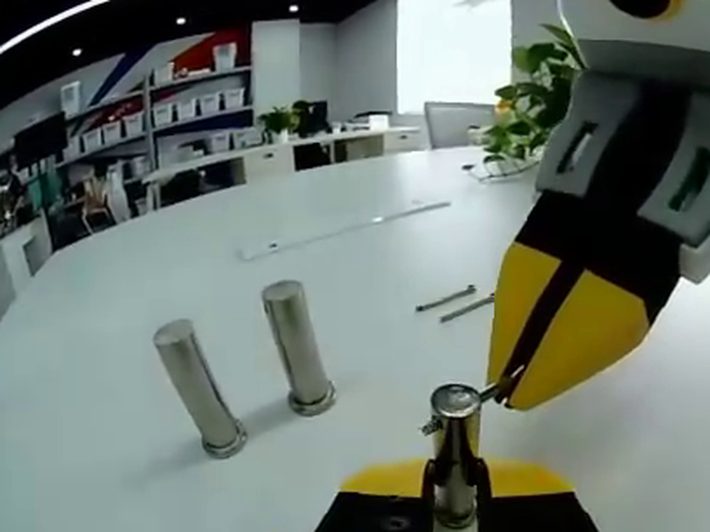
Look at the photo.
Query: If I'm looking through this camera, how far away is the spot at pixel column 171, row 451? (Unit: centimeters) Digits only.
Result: 15.9
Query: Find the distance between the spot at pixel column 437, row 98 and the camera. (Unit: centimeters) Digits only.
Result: 356.3
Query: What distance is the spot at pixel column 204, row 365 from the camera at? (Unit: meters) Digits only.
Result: 0.147
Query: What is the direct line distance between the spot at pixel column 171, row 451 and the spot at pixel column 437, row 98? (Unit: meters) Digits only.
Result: 3.991
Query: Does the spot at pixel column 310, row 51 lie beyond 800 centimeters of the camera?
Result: No
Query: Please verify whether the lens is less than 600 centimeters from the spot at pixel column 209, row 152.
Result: Yes
